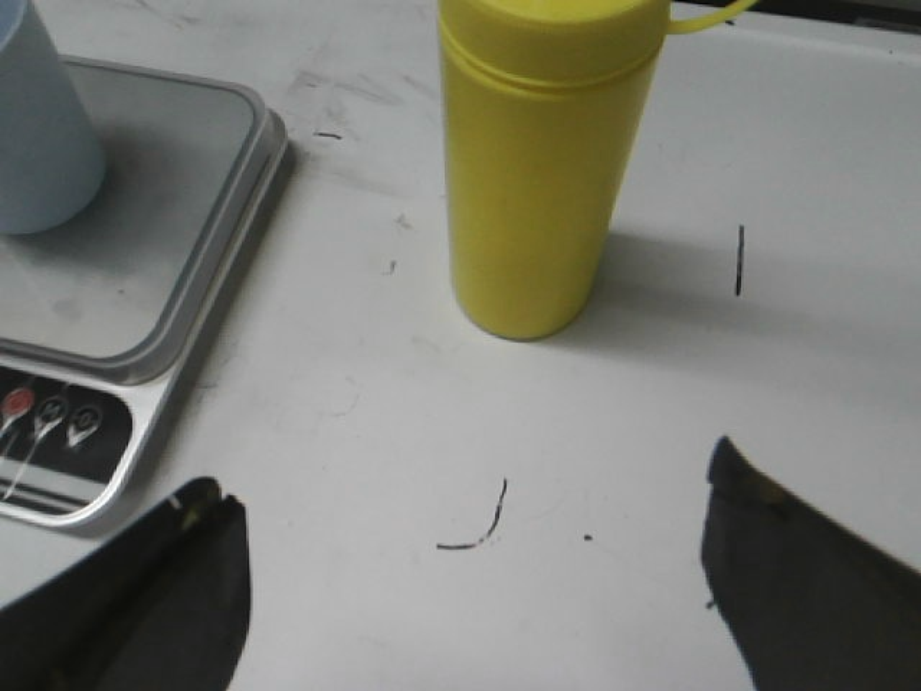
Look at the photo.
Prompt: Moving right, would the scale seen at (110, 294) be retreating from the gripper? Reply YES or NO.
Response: NO.

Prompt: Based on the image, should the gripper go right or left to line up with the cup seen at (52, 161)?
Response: Left.

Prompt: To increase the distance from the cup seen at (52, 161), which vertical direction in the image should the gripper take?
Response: Down.

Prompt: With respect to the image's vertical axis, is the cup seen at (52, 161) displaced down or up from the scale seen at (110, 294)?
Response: Up.

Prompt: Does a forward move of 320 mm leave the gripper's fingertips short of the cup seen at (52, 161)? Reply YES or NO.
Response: NO.

